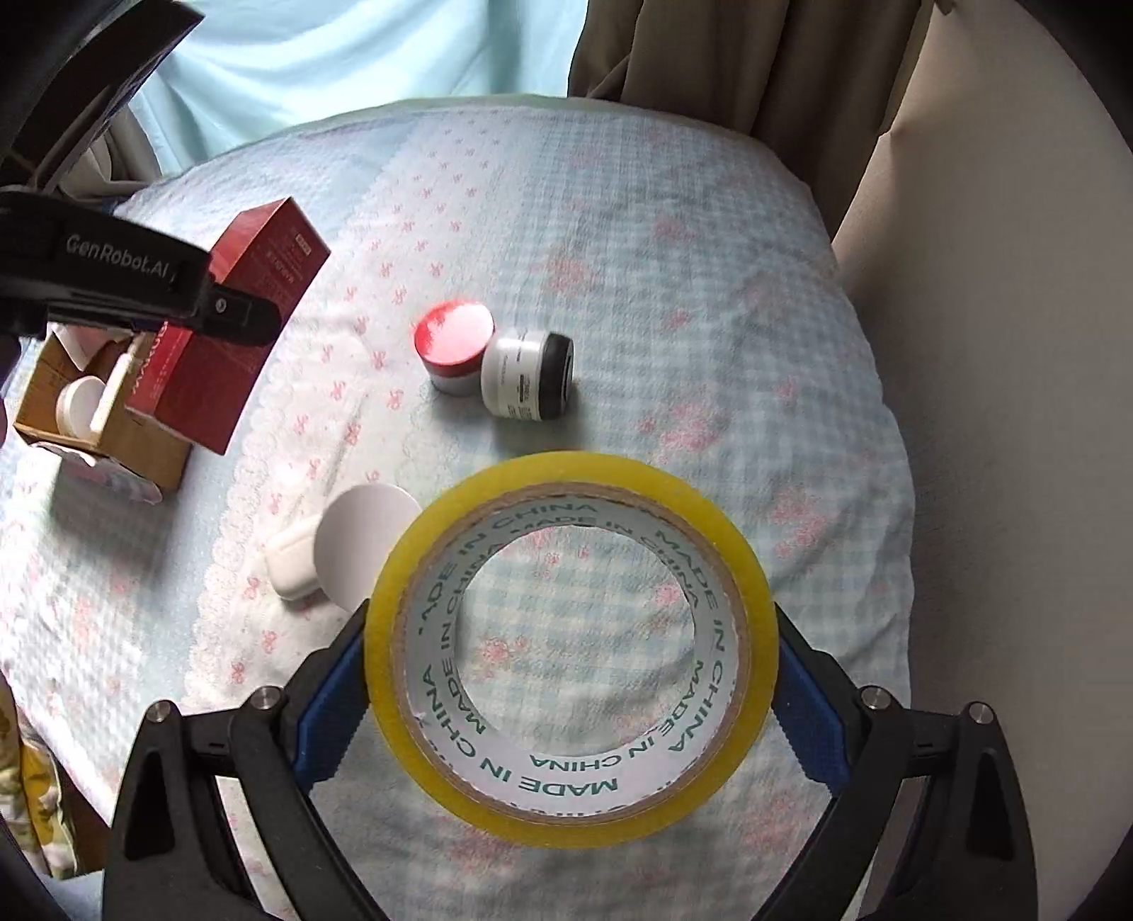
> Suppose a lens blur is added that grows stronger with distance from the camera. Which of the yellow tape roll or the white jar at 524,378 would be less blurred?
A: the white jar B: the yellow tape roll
B
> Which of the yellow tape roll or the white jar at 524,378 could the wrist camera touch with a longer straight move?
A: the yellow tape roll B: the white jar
B
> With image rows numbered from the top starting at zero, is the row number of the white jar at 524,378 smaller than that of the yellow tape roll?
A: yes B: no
A
